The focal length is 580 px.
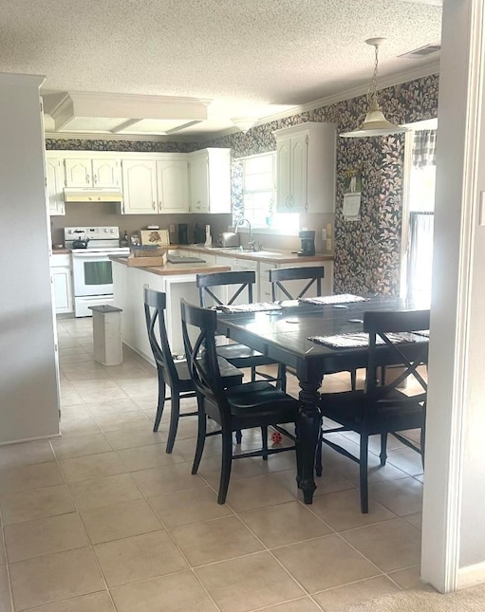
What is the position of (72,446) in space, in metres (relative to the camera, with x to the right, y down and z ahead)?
(-1.05, 0.87, 3.58)

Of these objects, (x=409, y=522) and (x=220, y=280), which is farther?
(x=220, y=280)

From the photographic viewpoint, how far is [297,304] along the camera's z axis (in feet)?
12.5

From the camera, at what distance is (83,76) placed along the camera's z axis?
4.46 metres

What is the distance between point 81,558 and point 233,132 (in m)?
6.14

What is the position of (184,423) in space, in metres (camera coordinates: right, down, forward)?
(-0.40, 0.80, 3.98)

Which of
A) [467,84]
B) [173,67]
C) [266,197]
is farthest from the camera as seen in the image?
[266,197]

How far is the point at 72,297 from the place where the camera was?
25.2ft

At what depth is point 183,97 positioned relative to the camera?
5386 mm

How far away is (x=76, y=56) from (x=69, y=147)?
4207mm

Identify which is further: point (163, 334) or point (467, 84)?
point (163, 334)

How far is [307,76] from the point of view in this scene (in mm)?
4624

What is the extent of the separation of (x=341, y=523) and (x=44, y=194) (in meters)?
2.48

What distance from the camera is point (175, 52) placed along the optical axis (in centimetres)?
382

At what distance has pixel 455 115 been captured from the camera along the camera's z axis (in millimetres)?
1964

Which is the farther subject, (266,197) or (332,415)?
(266,197)

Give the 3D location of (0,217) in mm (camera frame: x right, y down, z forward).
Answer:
(-1442, -526, 3375)

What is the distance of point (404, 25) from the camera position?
3.33 m

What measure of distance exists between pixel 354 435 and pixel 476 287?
1930 millimetres

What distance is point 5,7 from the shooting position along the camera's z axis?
2.89m

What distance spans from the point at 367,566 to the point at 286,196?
408 centimetres

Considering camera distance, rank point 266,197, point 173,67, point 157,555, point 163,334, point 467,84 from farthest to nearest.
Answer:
point 266,197
point 173,67
point 163,334
point 157,555
point 467,84

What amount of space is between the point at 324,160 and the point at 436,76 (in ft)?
4.70
